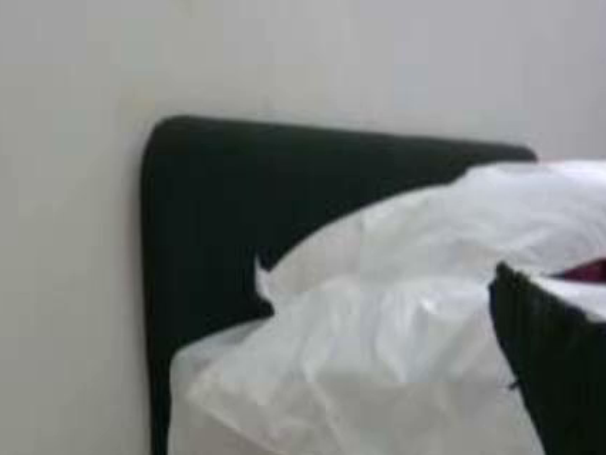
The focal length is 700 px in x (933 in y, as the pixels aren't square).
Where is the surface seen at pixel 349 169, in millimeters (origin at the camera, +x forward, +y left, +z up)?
(1443, -85, 84)

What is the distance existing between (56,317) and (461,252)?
594mm

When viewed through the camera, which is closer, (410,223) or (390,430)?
(390,430)

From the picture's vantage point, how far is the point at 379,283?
997 mm

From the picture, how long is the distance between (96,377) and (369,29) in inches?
33.54

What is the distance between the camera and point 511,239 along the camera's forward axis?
105.0cm

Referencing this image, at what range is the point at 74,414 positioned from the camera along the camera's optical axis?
103.4 cm

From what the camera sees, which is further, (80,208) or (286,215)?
(286,215)

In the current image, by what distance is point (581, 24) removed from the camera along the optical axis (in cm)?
228.2

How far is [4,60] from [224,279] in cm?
45.9

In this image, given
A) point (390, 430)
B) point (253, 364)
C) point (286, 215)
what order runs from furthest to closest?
point (286, 215)
point (253, 364)
point (390, 430)

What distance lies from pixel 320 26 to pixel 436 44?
392 millimetres

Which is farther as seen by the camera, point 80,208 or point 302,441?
point 80,208

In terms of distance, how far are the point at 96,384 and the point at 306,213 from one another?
0.479 meters

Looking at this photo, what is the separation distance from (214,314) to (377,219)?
0.972 feet

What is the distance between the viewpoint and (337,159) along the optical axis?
1.420 meters

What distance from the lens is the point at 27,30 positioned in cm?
100.5

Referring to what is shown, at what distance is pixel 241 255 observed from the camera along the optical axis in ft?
4.061

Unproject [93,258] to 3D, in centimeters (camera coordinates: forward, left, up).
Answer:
(107.1, 33.3, -3.5)

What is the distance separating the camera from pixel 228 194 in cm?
122.5

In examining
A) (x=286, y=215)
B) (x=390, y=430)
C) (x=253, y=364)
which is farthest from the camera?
(x=286, y=215)

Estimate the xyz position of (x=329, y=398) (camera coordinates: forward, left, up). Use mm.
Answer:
(858, -30, -157)

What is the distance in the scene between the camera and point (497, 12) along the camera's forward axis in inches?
76.48
